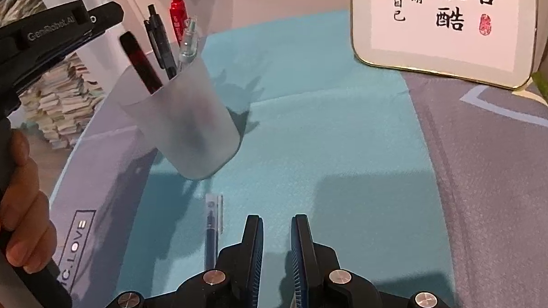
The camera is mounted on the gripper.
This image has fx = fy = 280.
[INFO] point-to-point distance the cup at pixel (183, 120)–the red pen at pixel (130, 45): 3 in
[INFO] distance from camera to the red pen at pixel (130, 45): 7 in
